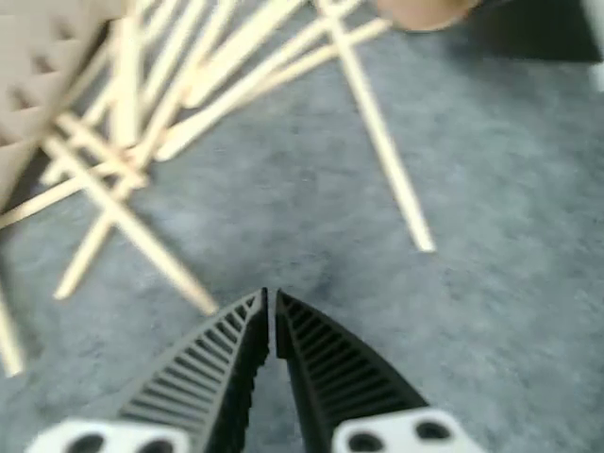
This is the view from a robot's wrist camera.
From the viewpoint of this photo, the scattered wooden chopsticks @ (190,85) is 0.17 m away.
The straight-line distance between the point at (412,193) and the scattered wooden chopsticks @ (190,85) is 0.10 m.
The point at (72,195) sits 0.17 m from the camera.
